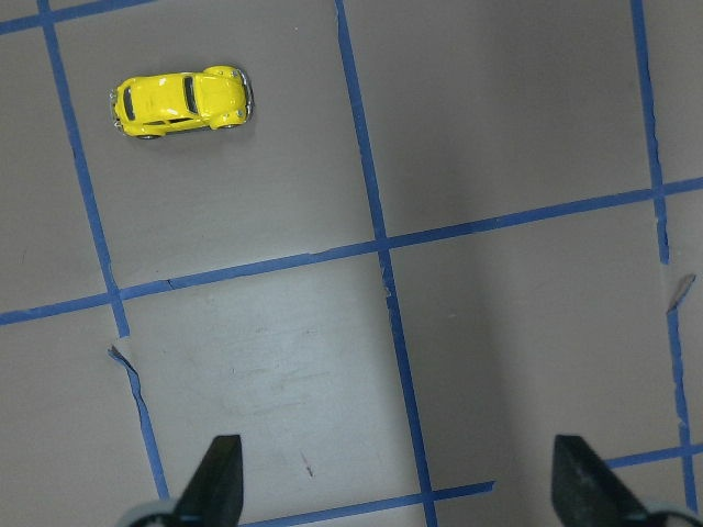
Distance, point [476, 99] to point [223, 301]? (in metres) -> 0.280
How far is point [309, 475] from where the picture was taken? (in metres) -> 0.473
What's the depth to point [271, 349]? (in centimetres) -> 45.8
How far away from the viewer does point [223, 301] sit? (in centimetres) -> 45.3
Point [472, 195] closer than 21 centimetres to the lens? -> No
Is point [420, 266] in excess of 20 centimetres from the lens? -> Yes
